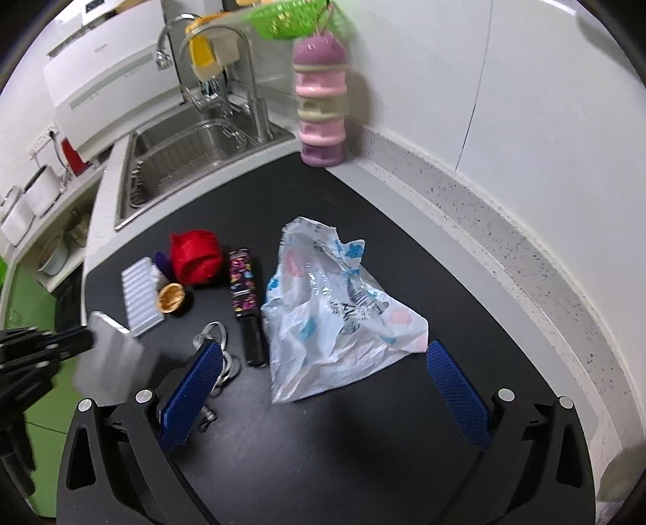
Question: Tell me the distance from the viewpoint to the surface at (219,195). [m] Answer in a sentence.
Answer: Relative to the camera, the surface at (219,195) sits at a depth of 0.353 m.

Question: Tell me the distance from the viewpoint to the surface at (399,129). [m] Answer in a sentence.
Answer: Relative to the camera, the surface at (399,129) sits at a depth of 0.303 m.

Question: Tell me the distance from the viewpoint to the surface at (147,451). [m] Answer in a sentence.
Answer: Relative to the camera, the surface at (147,451) sits at a depth of 0.040 m.

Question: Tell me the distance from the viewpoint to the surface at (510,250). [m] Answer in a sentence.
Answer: Relative to the camera, the surface at (510,250) sits at a depth of 0.238 m.

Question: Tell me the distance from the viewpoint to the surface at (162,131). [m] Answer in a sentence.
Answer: Relative to the camera, the surface at (162,131) sits at a depth of 0.738 m.

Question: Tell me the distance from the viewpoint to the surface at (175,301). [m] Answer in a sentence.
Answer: Relative to the camera, the surface at (175,301) sits at a depth of 0.241 m.

